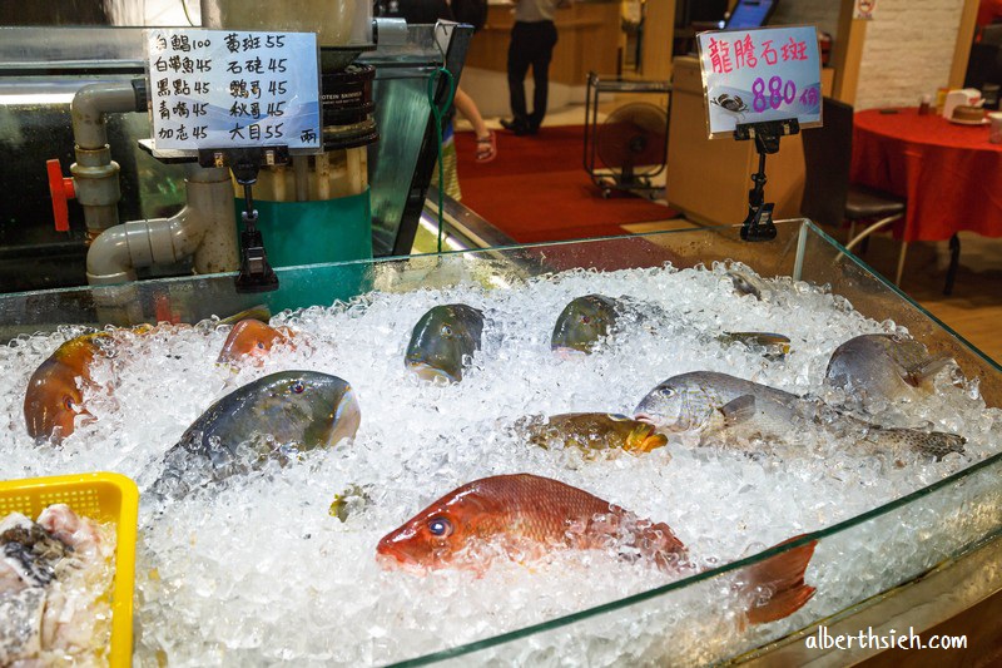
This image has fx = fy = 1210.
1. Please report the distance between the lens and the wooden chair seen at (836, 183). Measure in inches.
It's 187.9 in away.
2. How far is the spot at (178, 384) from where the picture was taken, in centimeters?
About 199.4 cm.
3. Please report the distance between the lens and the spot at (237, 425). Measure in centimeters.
The spot at (237, 425) sits about 180.1 cm away.
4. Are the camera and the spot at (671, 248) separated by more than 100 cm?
Yep.
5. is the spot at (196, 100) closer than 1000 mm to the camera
Nope.
